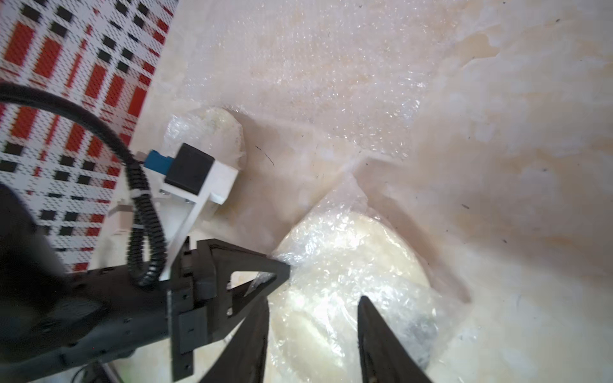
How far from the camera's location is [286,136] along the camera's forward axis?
0.931ft

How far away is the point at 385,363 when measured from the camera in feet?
0.204

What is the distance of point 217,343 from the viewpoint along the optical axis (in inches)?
10.53

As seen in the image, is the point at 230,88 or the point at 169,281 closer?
the point at 169,281

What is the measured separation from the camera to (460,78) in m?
0.208

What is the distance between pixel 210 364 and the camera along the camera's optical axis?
0.266 meters

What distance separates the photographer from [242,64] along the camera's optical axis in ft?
1.177

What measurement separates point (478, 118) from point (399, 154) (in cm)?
7.1

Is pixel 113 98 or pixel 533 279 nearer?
pixel 533 279

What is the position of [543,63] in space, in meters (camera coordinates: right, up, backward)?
(0.203, 0.100, -0.183)

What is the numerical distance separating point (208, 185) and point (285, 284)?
0.128 metres

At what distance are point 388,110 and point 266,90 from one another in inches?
7.19

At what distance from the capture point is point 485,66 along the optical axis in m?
0.201

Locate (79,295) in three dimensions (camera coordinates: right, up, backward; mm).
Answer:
(-146, -64, -137)

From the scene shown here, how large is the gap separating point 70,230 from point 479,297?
743 mm

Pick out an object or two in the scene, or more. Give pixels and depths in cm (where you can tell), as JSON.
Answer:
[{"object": "flat loose wrap sheet", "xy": [315, 66], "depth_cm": 28.9}, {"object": "cream dinner plate", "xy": [348, 261]}]

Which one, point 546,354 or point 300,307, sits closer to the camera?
point 546,354

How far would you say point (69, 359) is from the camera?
0.436 ft
